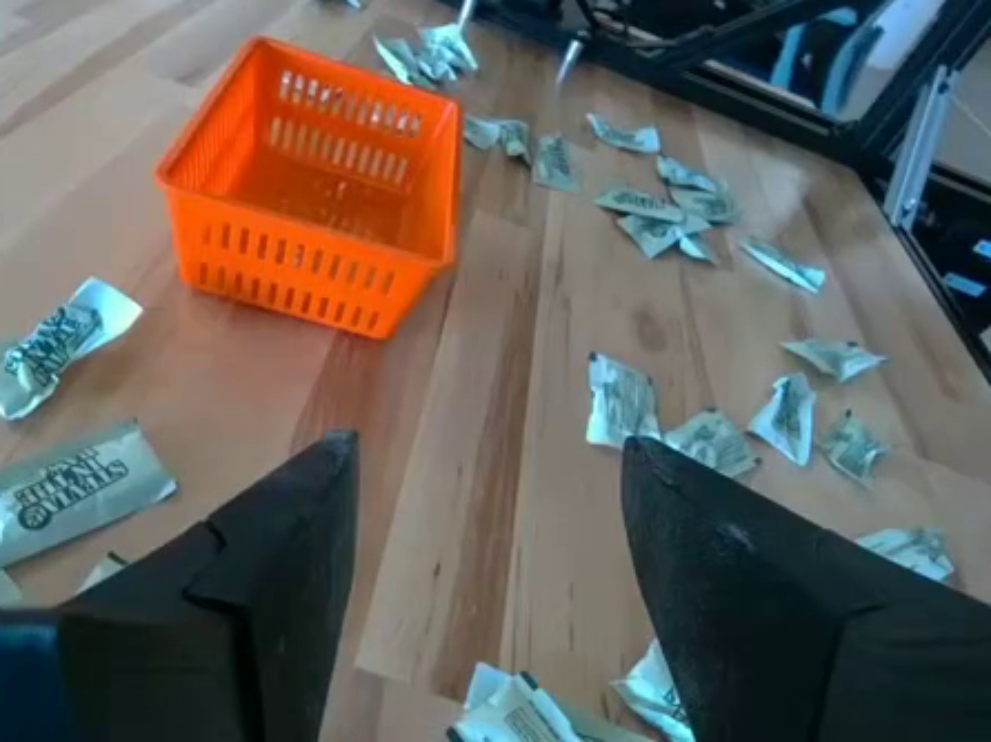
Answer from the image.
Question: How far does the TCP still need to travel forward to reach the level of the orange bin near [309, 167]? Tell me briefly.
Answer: That'd be 30.5 cm.

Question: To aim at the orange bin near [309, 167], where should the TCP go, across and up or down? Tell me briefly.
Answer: Move the gripper 8.0 cm to the left and 1.5 cm up.

